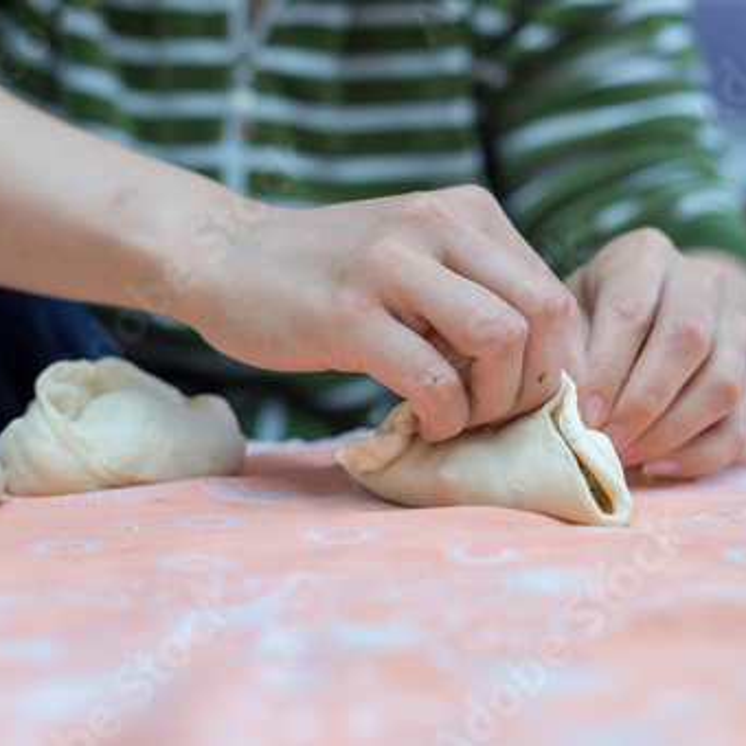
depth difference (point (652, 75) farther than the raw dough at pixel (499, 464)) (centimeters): 25.2
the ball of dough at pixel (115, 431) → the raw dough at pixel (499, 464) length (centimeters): 12.7
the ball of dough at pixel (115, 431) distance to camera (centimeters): 57.1
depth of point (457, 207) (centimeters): 54.4
